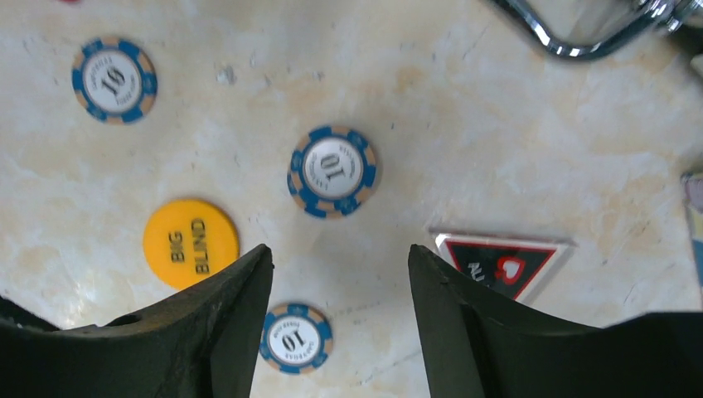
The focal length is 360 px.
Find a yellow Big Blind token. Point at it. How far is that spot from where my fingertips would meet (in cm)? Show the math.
Where the fingertips would meet: at (342, 250), depth: about 14.9 cm
Yellow Big Blind token: at (191, 240), depth: about 17.9 cm
Ahead = object depth - fingertip depth = 17.9 - 14.9 = 3.0 cm
Right of the fingertips: about -7.6 cm
Down from the fingertips: about -0.1 cm
Distance = sqrt(ahead^2 + right^2 + down^2) = sqrt(3.0^2 + (-7.6)^2 + (-0.1)^2) = 8.2 cm
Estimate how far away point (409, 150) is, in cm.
17.1
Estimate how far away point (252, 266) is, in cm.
11.6
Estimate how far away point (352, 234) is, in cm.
17.9
